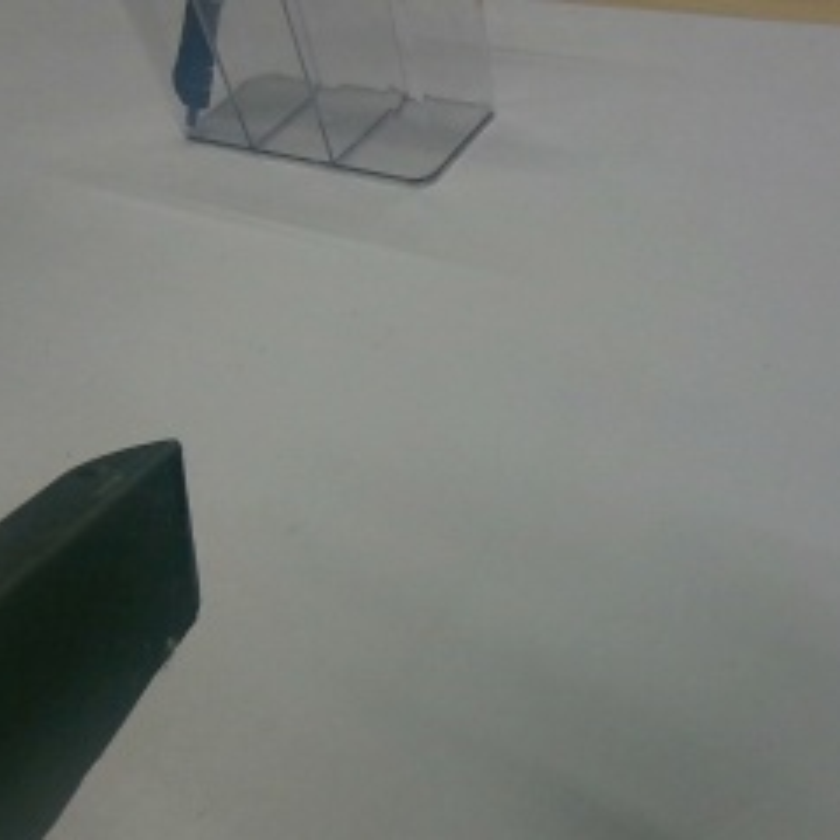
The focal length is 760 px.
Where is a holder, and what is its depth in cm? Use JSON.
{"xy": [348, 96], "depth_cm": 26.9}
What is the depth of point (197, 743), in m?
0.16
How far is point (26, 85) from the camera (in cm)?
38.3
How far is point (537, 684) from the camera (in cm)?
15.9
